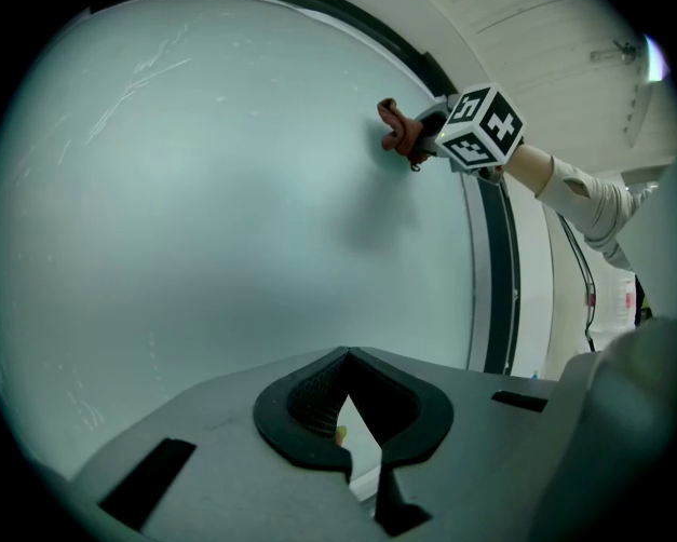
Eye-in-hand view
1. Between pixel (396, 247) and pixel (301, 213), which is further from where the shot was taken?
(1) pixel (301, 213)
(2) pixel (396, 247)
(2) pixel (396, 247)
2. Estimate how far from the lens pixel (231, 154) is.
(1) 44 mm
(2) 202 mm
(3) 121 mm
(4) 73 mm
(3) 121 mm
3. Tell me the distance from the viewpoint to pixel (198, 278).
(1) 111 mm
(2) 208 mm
(1) 111 mm
